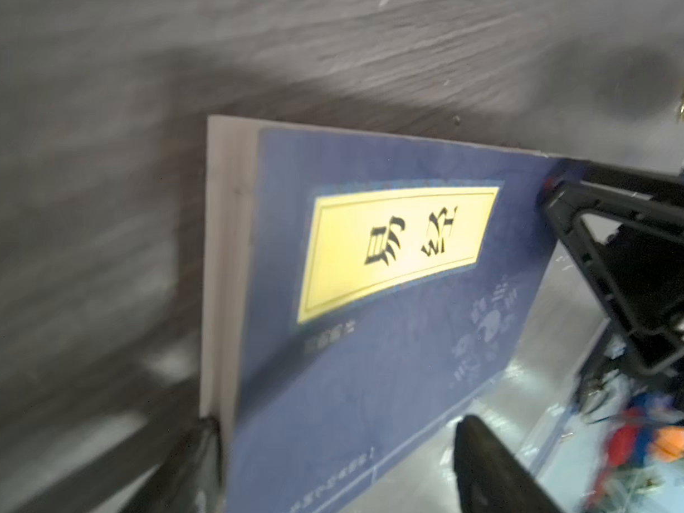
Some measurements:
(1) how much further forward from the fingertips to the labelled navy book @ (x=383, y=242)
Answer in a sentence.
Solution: Depth-wise, along the approach, the labelled navy book @ (x=383, y=242) lies in front of the fingers by 3.1 cm.
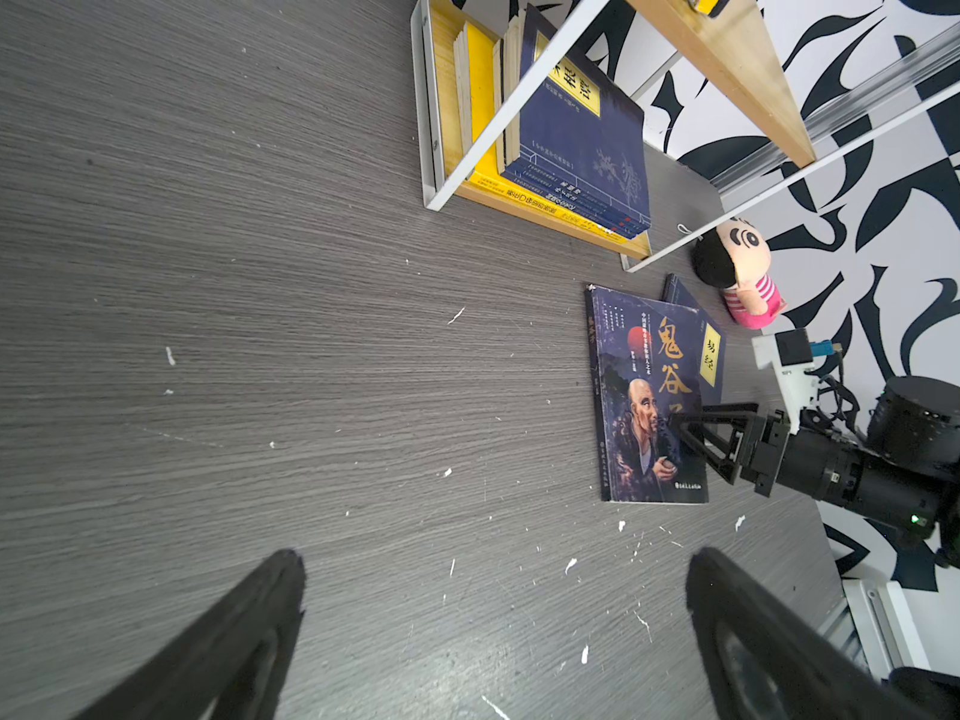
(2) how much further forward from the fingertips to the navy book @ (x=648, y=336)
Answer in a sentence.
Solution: Depth-wise, along the approach, the navy book @ (x=648, y=336) lies in front of the fingers by 37.1 cm.
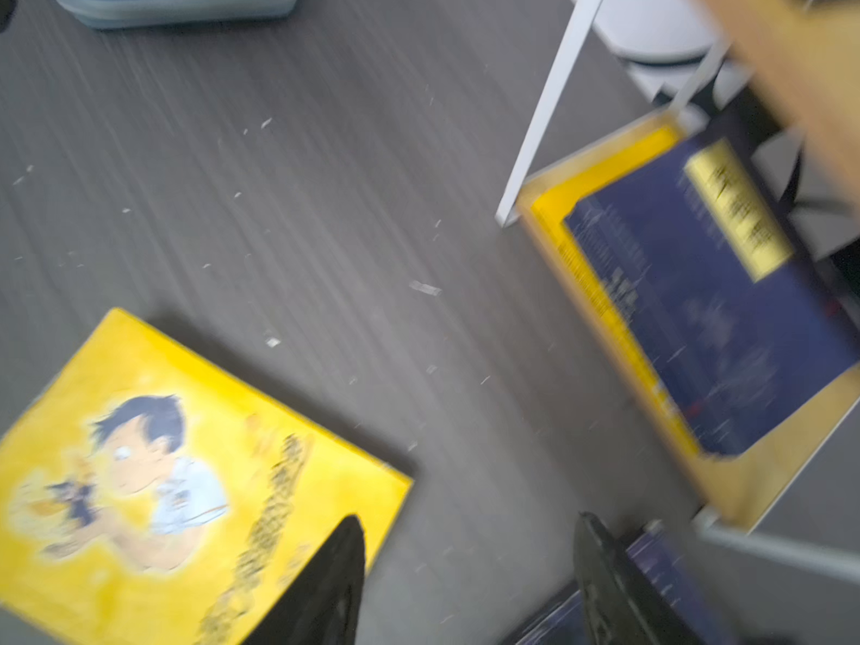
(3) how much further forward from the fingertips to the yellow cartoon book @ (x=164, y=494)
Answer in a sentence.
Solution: Depth-wise, along the approach, the yellow cartoon book @ (x=164, y=494) lies in front of the fingers by 9.3 cm.
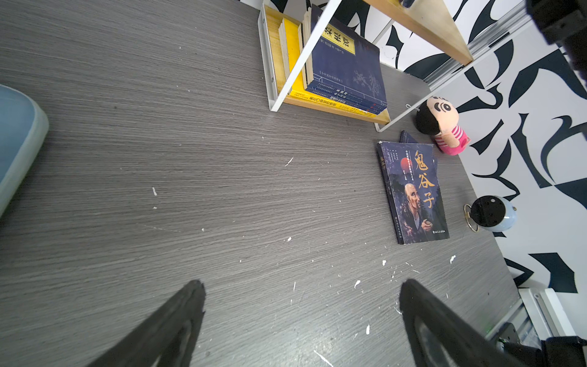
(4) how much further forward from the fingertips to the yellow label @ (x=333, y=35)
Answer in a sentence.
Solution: Depth-wise, along the approach, the yellow label @ (x=333, y=35) lies in front of the fingers by 37.7 cm.
